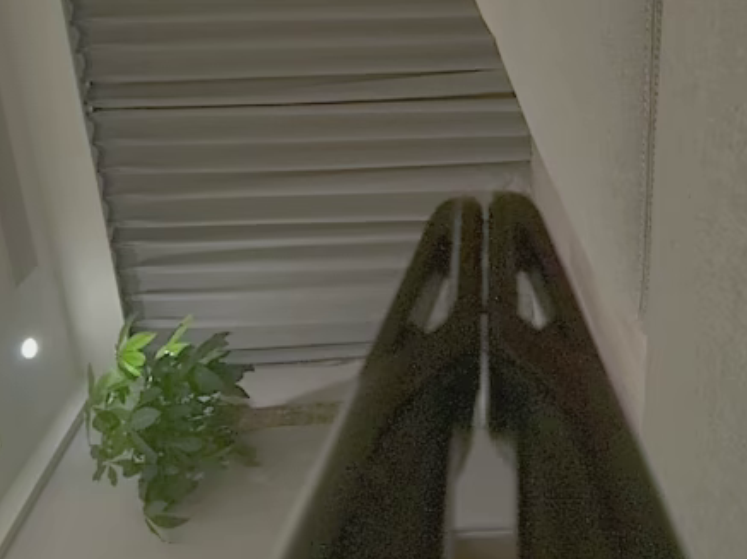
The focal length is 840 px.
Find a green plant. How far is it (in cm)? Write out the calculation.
Location: (168, 402)
Opposite edges: (95, 477), (229, 363)
Span in the image = √((229 − 95)² + (477 − 363)²) = 176 px
True span ≈ 71.7 cm
Distance from the camera = focal length × true span ÷ span in the image = 840 × 71.7 ÷ 176 = 342.2 cm
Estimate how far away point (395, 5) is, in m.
3.699
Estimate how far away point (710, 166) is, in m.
0.307
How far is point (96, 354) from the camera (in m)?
4.103
